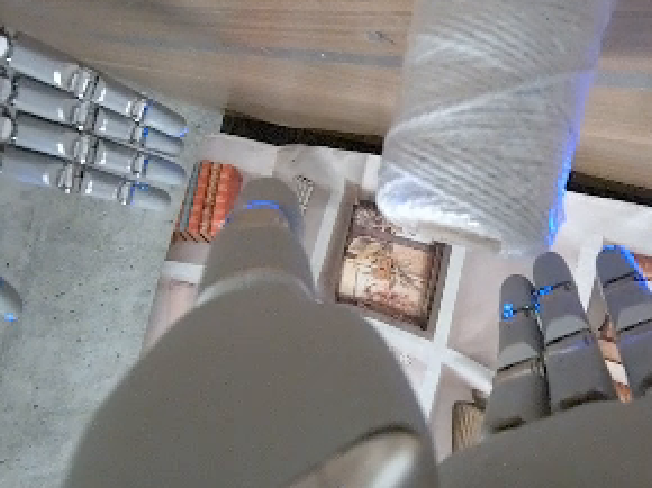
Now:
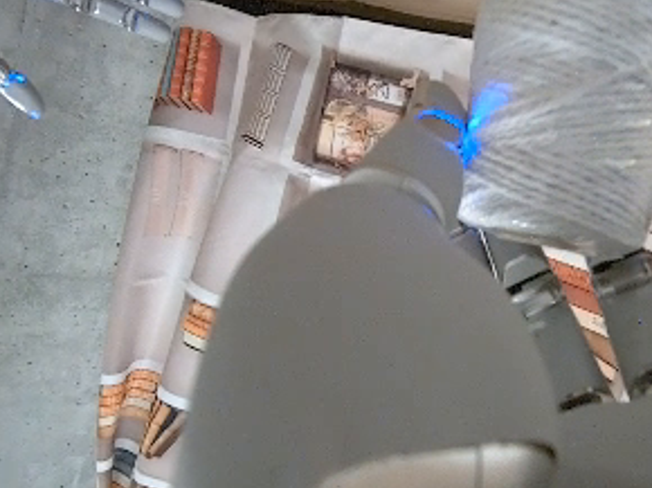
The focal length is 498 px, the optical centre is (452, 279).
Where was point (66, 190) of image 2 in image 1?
[80, 322]
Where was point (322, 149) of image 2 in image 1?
[345, 288]
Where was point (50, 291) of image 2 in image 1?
[60, 428]
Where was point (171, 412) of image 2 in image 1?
out of view
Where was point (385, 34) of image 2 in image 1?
hidden
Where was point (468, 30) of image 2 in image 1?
hidden
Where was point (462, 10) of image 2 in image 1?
hidden
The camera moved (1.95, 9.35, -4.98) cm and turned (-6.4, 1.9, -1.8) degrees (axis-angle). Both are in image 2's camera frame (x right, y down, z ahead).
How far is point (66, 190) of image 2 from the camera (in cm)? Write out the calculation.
Match in image 1: (80, 322)
Lens distortion: small, but non-square pixels can throw off triangulation
Depth by eye ≈ 83.1 cm
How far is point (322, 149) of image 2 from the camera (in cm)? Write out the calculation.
Match in image 1: (345, 288)
Lens distortion: small, but non-square pixels can throw off triangulation
Depth by eye ≈ 64.5 cm
